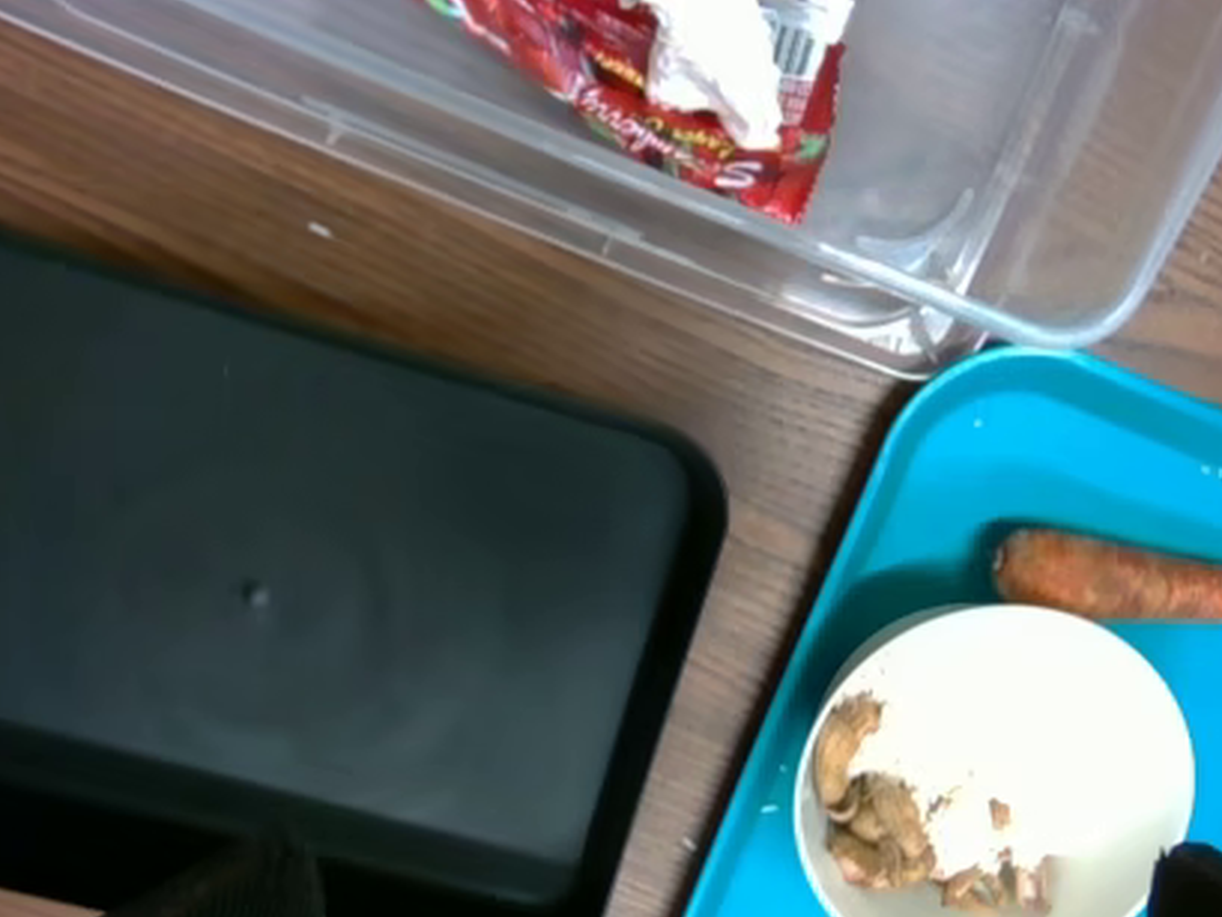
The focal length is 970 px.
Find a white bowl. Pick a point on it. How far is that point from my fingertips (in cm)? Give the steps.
Where the fingertips would meet: pixel (729, 881), depth: about 9.5 cm
White bowl: pixel (1017, 670), depth: about 30.7 cm
Ahead = object depth - fingertip depth = 30.7 - 9.5 = 21.2 cm
Right of the fingertips: about 8.9 cm
Down from the fingertips: about 0.8 cm
Straight-line distance = sqrt(ahead^2 + right^2 + down^2) = sqrt(21.2^2 + 8.9^2 + 0.8^2) = 23.0 cm
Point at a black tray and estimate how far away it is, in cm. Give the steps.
Location: (267, 577)
Edge pixels: (83, 902), (261, 320)
Size in the image = sqrt((261 - 83)^2 + (902 - 320)^2) = 609 px
Actual size: about 19.3 cm
Distance = focal length * actual size / size in the image = 970 * 19.3 / 609 = 30.7 cm
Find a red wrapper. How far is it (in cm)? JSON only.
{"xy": [578, 40], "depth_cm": 24.9}
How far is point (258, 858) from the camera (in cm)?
8.5
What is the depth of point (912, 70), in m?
0.291
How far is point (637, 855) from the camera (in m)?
0.337
